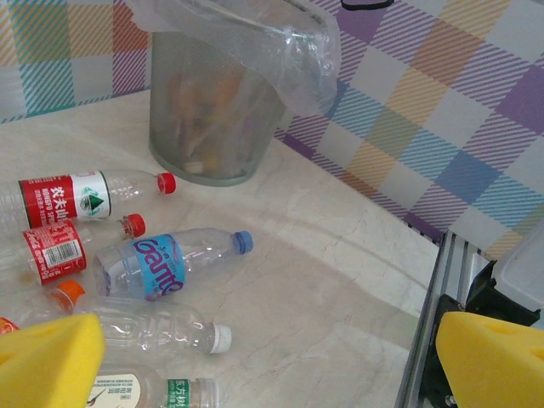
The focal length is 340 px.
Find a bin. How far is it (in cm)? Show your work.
Location: (213, 119)
Edge pixels: (150, 93), (335, 93)
Size in the image = 335 - 150 = 185 px
Actual size ≈ 28.3 cm
Distance = focal length · actual size / size in the image = 340 · 28.3 / 185 = 52.0 cm
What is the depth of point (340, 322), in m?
0.47
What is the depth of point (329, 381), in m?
0.40
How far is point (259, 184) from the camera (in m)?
0.63
